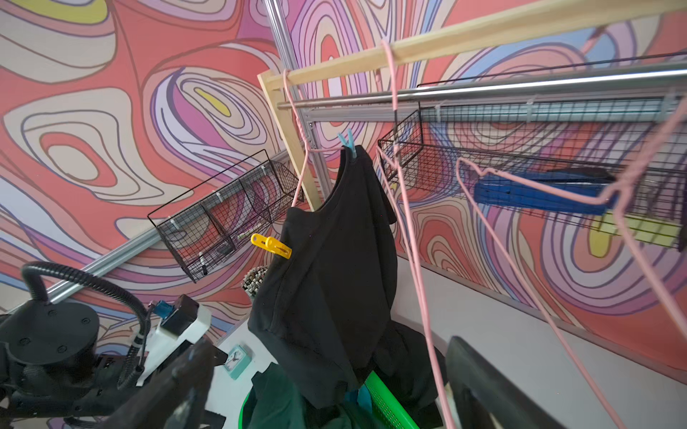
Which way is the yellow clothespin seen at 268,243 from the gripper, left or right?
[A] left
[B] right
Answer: A
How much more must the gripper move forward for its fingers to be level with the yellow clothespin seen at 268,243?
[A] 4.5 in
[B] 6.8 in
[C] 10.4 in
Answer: B
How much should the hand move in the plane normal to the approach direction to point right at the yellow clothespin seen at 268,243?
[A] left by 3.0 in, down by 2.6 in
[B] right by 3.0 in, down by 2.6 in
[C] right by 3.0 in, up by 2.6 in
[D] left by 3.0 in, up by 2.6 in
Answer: A
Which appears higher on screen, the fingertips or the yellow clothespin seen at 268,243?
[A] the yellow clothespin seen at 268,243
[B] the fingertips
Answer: A
